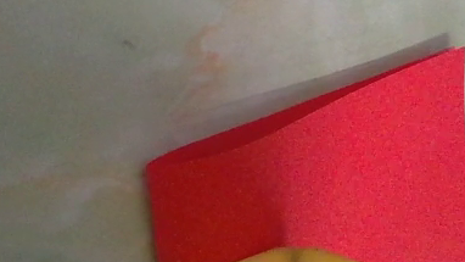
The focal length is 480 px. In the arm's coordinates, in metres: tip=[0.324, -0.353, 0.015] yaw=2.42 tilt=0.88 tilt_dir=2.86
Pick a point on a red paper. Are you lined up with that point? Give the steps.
Red paper: at (354, 172)
Spot straight below the gripper: (294, 241)
Offset right in the image ≈ 0.018 m
Offset up in the image ≈ 0.011 m
Image right, in the arm's axes = (cos(yaw), sin(yaw)) = (cos(2.42), sin(2.42)) = (-0.751, 0.661)
Image up, in the arm's axes = (-sin(yaw), cos(yaw)) = (-0.661, -0.751)
Move = offset right × image right + offset up × image up = 0.018 × (-0.751, 0.661) + 0.011 × (-0.661, -0.751) = (-0.021, 0.004) m
Target = tip + move = (0.324, -0.353) + (-0.021, 0.004) = (0.303, -0.349) m
Length of the move = √((-0.021)² + 0.004²) = 0.021 m
Lined up (within 0.02 m)? 0.021 ≥ 0.02, so no
